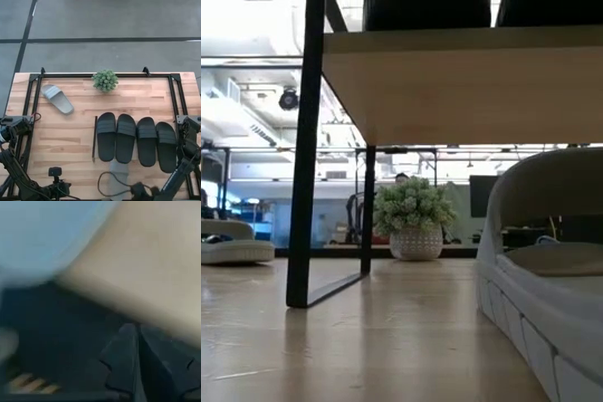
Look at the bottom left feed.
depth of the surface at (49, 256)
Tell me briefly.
Approximately 16.7 cm.
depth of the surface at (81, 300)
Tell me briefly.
Approximately 17.0 cm.
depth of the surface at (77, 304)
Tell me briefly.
Approximately 17.1 cm.
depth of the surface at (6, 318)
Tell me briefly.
Approximately 18.2 cm.
